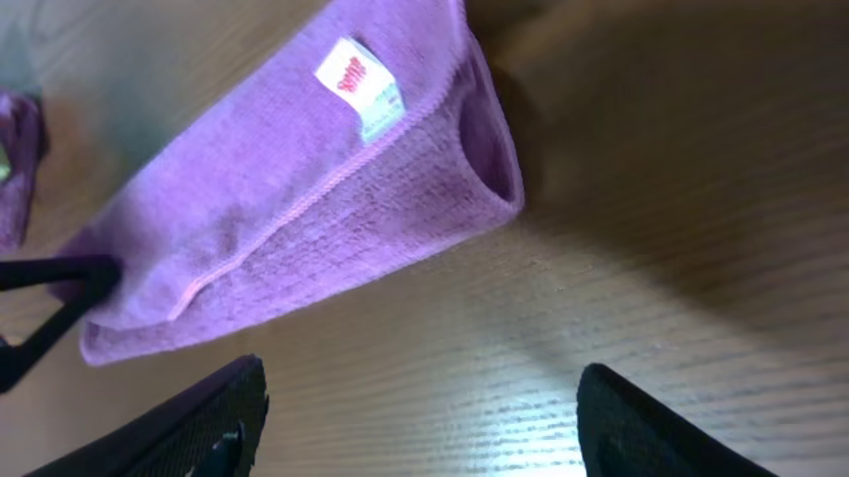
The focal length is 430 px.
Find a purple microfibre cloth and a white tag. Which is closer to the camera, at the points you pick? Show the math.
Purple microfibre cloth: at (272, 212), depth ≈ 18.8 cm
White tag: at (352, 73), depth ≈ 16.1 cm
Compare the depths: 16.1 < 18.8
Closer: white tag
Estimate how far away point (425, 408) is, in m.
0.178
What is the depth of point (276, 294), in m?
0.201
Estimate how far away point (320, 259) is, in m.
0.180
